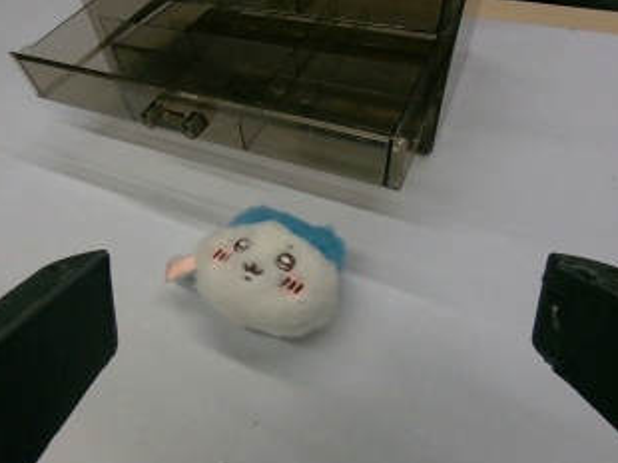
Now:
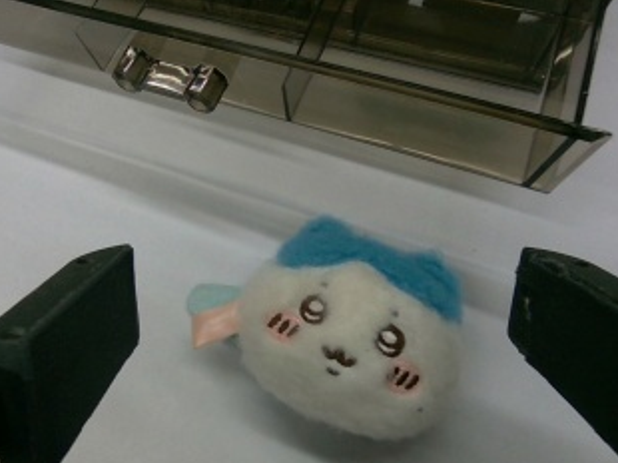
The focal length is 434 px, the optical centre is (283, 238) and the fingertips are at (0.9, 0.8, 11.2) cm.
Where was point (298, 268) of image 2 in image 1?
[237, 226]
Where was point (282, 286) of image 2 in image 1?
[225, 235]
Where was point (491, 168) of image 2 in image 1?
[363, 174]
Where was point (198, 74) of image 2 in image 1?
[190, 116]
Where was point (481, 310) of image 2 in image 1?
[369, 278]
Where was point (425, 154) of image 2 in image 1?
[326, 169]
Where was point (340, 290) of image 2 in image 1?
[259, 233]
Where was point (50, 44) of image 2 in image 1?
[107, 106]
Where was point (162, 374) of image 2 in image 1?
[142, 308]
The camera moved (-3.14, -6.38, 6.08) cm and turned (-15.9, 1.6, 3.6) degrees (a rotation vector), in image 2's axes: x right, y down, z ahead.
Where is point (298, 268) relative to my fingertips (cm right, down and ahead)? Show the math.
Match in image 1: (237, 226)
Lens distortion: small
Corrected for the turn = (237, 226) rotated by (15.9, -1.6, -3.6) degrees = (218, 105)
Disparity in y = 105 - 268 = -163 px
Pixels from centre = 105 - 238 = -133 px
Depth = (focal length × move down - pixels from centre × move ahead) / disparity = (434 × (-6.38) - (-133) × 6.08) / (-163) = (-2768.92 - (-808.64)) / (-163) = -1960.28 / (-163) = 12.0 cm
Right of the camera = (x - centre x) × depth / focal length = (298 - 283) × 12.0 / 434 = 0.4 cm
Down from the camera = (y - centre y) × depth / focal length = (268 - 238) × 12.0 / 434 = 0.8 cm
From the fingertips = (right, down, depth) - fingertips = (0.4, 0.8, 12.0) - (0.9, 0.8, 11.2) = (-0.5, 0.0, 0.8) cm
If I closed now, would that point be between the fingertips? maybe
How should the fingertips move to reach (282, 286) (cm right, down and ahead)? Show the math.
Match in image 1: (225, 235)
Lens distortion: small
Corrected for the turn = (225, 235) rotated by (15.9, -1.6, -3.6) degrees = (206, 115)
Disparity in y = 115 - 286 = -171 px
Pixels from centre = 115 - 238 = -123 px
Depth = (focal length × move down - pixels from centre × move ahead) / disparity = (434 × (-6.38) - (-123) × 6.08) / (-171) = (-2768.92 - (-747.84)) / (-171) = -2021.08 / (-171) = 11.8 cm
Right of the camera = (x - centre x) × depth / focal length = (282 - 283) × 11.8 / 434 = 0.0 cm
Down from the camera = (y - centre y) × depth / focal length = (286 - 238) × 11.8 / 434 = 1.3 cm
From the fingertips = (right, down, depth) - fingertips = (0.0, 1.3, 11.8) - (0.9, 0.8, 11.2) = (-0.9, 0.5, 0.6) cm
If I closed now, would that point be between the fingertips? yes
